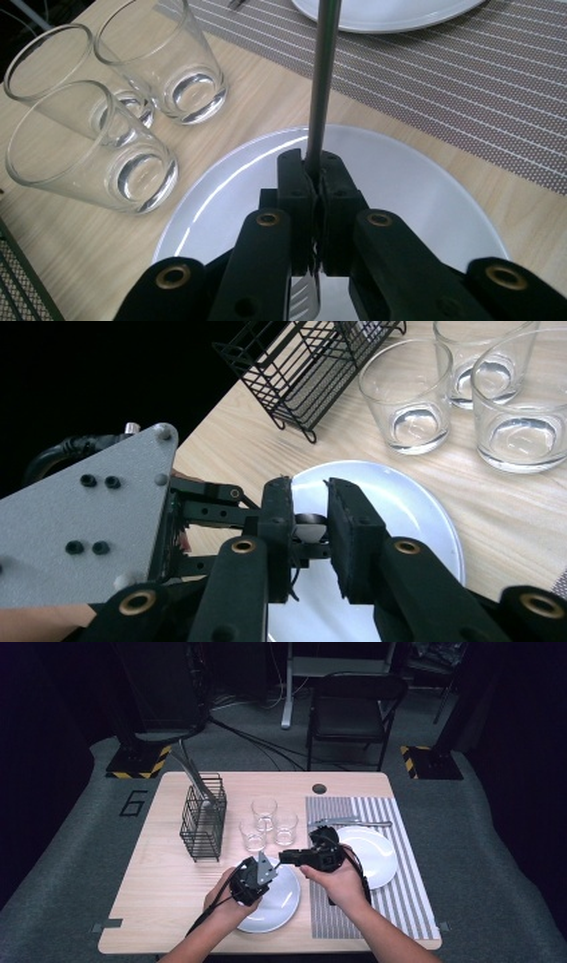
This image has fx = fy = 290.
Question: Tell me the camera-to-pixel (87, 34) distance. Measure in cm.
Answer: 21.2

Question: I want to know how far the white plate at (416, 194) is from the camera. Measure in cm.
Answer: 17.2

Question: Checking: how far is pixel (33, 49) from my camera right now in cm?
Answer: 22.9

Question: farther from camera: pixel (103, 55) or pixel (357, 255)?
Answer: pixel (103, 55)

